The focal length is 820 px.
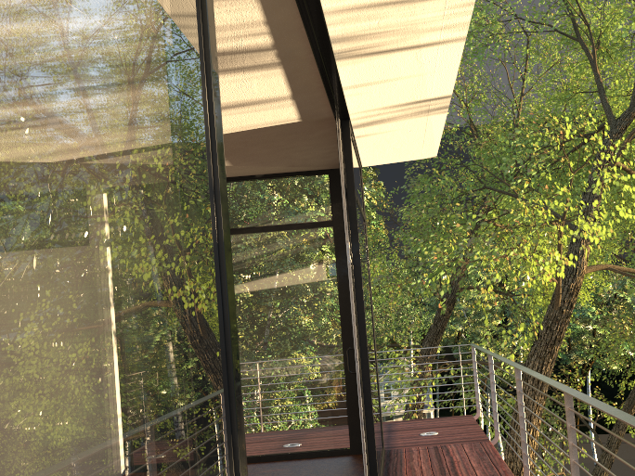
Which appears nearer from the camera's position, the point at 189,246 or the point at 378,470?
the point at 189,246

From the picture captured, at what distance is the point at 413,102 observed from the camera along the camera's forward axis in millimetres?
5501

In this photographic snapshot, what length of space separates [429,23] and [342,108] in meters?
1.20

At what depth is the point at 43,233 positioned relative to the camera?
0.55 metres

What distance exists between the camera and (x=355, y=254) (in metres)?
5.33

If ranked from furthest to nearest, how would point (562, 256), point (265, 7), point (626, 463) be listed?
point (562, 256), point (265, 7), point (626, 463)

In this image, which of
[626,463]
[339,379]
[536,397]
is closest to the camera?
[626,463]

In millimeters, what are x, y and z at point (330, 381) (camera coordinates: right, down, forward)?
(109, 1244, 7079)

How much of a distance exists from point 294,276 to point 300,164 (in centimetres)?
106

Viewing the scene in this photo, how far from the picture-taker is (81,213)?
0.62 meters

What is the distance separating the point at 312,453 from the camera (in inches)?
277

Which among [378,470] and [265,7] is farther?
[378,470]

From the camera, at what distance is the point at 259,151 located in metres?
5.89

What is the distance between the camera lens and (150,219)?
0.79 metres

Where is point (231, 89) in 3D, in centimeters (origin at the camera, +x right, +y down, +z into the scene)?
(-44, -76, 434)

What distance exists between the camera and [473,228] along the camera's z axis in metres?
12.3

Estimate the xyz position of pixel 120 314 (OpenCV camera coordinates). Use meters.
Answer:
(-0.16, 0.06, 0.68)

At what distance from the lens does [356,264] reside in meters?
5.33

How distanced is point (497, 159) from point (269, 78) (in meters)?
8.27

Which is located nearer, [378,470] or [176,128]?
[176,128]

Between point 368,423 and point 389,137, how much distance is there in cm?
233

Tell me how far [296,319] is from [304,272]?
1.37 ft

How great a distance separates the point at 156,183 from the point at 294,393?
644 centimetres
